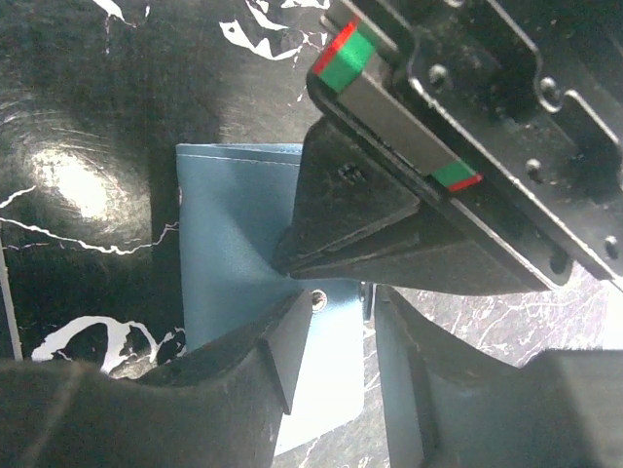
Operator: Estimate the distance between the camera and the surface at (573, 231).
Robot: 60 mm
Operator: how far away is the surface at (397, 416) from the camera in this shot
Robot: 90 mm
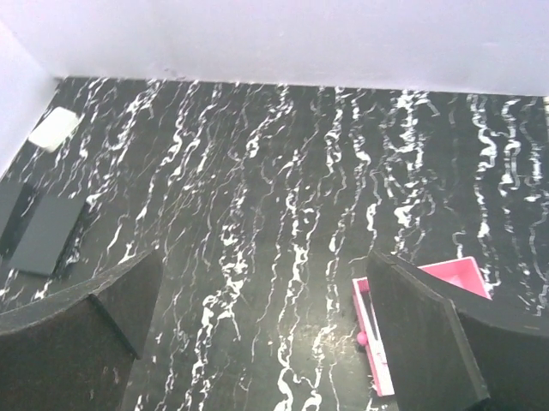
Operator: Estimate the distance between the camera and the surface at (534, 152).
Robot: 653 mm
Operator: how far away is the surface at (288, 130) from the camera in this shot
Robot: 763 mm
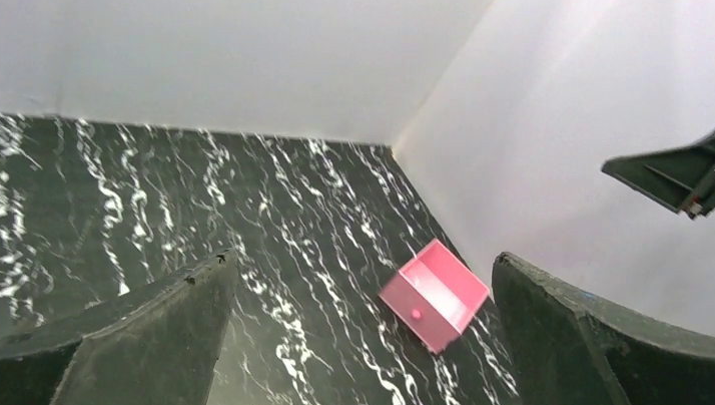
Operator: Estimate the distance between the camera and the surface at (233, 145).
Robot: 909 mm
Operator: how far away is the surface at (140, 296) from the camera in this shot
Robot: 101 mm
